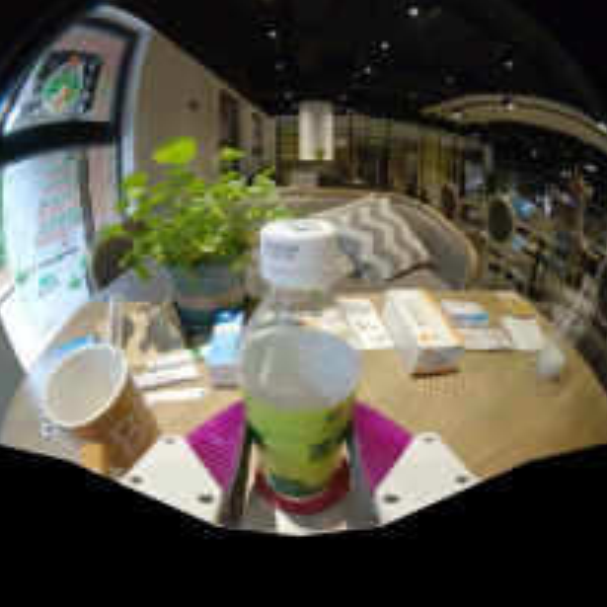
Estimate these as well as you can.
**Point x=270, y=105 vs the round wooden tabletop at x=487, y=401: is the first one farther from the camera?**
Yes.

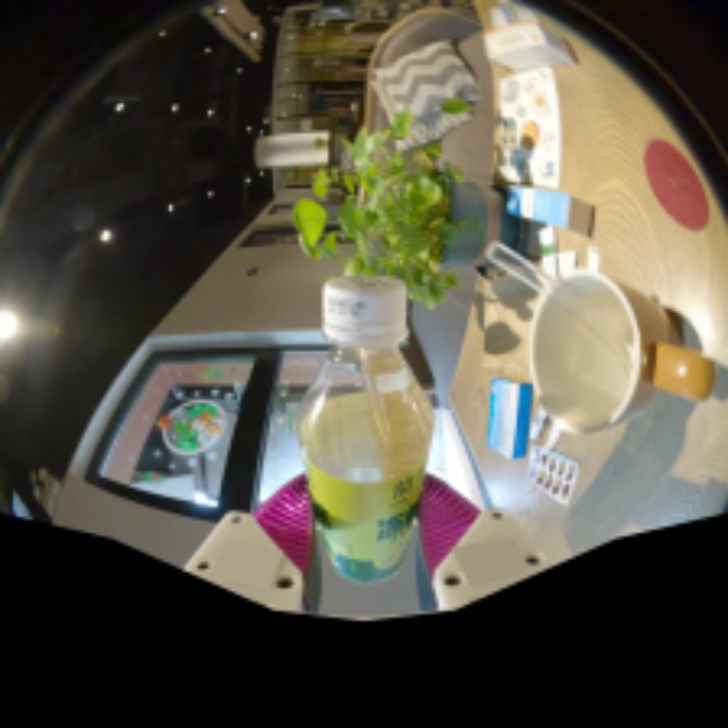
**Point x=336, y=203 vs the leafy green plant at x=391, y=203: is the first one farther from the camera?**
Yes.

